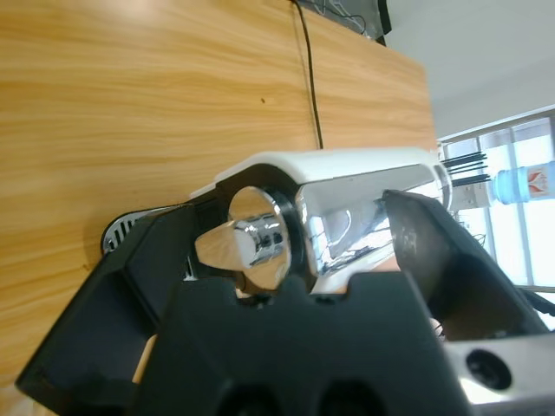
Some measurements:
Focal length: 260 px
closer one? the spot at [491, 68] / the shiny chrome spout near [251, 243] The shiny chrome spout near [251, 243].
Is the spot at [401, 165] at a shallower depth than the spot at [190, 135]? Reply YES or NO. YES.
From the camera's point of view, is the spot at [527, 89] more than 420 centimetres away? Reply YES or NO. NO.
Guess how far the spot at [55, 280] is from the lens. 22.4 centimetres.
